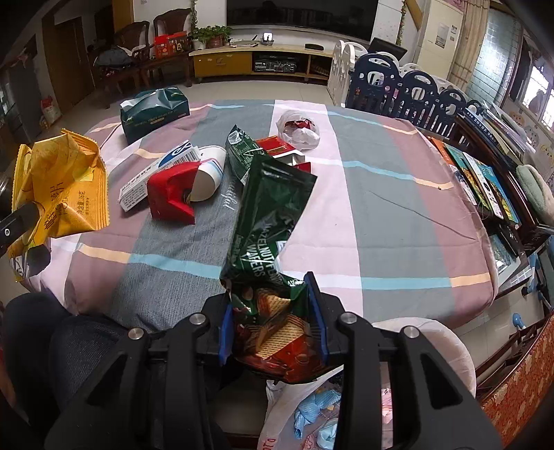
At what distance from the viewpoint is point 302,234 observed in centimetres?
25.4

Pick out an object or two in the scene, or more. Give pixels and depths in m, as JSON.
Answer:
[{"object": "green wafer wrapper", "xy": [270, 221], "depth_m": 0.081}]

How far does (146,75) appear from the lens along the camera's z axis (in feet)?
5.40

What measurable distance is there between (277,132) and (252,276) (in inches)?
14.41

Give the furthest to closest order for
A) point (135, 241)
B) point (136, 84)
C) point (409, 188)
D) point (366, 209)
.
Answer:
point (136, 84) → point (409, 188) → point (366, 209) → point (135, 241)

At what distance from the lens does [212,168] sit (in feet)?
0.84

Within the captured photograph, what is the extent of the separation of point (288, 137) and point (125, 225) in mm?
285

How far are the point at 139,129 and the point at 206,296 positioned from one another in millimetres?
379

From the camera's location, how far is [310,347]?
0.08 metres

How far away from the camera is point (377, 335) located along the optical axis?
0.07 m

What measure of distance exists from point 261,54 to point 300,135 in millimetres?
2095

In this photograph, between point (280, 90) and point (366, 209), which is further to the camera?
point (280, 90)

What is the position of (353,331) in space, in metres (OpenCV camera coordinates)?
(0.029, 0.039, 0.067)

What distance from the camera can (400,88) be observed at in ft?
3.64

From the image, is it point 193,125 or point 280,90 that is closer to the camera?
point 193,125

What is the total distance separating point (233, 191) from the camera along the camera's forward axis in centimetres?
29.2

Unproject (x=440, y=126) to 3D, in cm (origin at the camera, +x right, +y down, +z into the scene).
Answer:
(141.9, -84.3, 126.0)

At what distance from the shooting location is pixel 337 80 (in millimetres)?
1447
